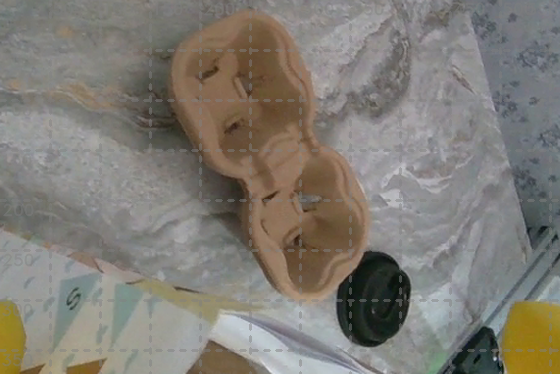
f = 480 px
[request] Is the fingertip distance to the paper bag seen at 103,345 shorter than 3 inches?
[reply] Yep.
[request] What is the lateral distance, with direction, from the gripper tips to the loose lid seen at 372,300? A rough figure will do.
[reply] 4 inches to the right.
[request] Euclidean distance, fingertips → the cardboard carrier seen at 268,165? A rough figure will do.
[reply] 10 inches.
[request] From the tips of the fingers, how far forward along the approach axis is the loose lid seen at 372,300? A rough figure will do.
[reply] 11 inches.
